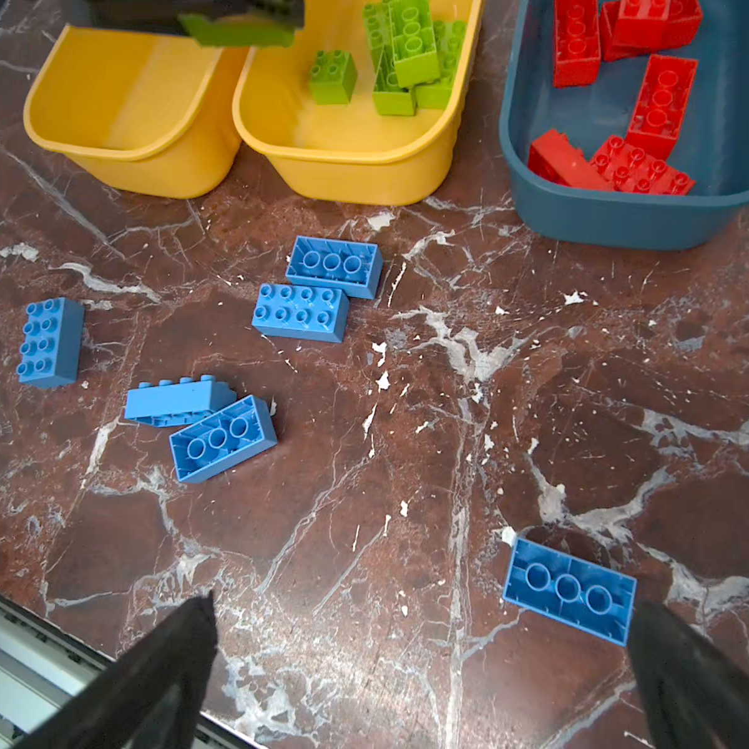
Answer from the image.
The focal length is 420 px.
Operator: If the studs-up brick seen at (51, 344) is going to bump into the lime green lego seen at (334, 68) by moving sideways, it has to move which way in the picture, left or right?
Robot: right
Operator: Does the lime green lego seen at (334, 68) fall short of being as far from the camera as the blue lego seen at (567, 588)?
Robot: no
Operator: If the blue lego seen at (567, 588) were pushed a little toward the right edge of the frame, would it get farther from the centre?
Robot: yes
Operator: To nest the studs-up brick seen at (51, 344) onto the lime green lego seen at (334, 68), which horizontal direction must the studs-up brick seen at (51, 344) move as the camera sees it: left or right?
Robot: right
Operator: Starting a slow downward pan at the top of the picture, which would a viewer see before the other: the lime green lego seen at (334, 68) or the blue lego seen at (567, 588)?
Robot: the lime green lego
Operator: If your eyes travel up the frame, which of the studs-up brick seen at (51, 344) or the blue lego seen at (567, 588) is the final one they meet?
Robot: the studs-up brick
